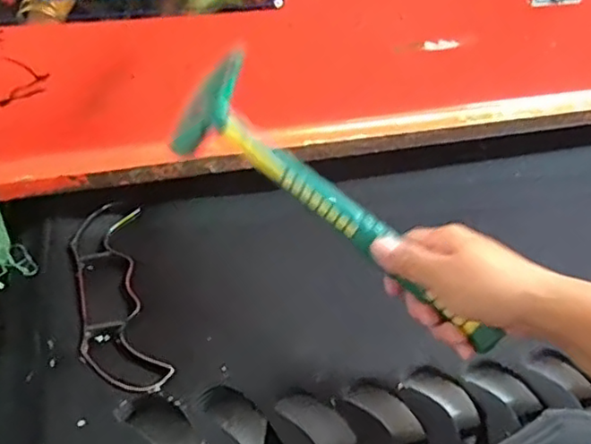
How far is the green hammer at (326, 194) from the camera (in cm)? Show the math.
Opposite edges: (212, 70), (479, 353)
Physical size parallel to the image plane: about 30.5 cm
Size in pixels = sqrt((479 - 212)^2 + (353 - 70)^2) = 389 px
Focal length: about 620 px
Distance = focal length * physical size / size in pixels = 620 * 30.5 / 389 = 48.6 cm
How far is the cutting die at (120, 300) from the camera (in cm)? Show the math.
Opposite edges: (97, 209), (137, 394)
Physical size parallel to the image plane: about 17.4 cm
Size in pixels = sqrt((137 - 97)^2 + (394 - 209)^2) = 189 px
Distance = focal length * physical size / size in pixels = 620 * 17.4 / 189 = 57.1 cm
